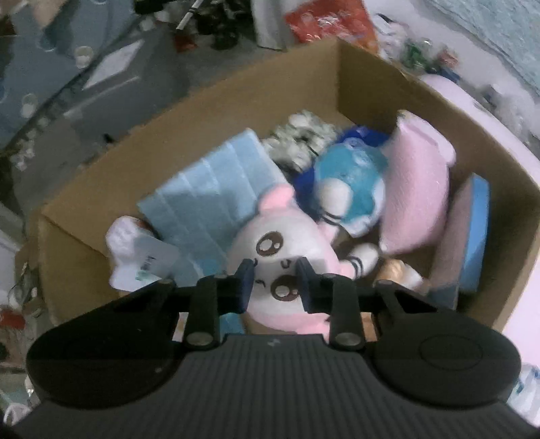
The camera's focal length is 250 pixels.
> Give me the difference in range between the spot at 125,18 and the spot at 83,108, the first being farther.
About 73.0 centimetres further away.
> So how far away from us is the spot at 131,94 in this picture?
It's about 67.7 centimetres away.
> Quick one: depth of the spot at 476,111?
Close to 34.0 centimetres.
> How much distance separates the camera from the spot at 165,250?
Looks like 23.1 centimetres.
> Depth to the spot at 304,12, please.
It's 95.1 centimetres away.
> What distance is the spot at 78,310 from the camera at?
17.3 centimetres.
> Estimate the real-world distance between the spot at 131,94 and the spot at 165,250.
Around 71.3 centimetres.
